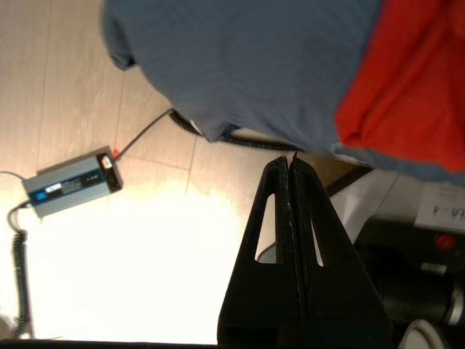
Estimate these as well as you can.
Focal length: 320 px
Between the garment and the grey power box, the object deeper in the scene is the grey power box.
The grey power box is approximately 114 mm in width.
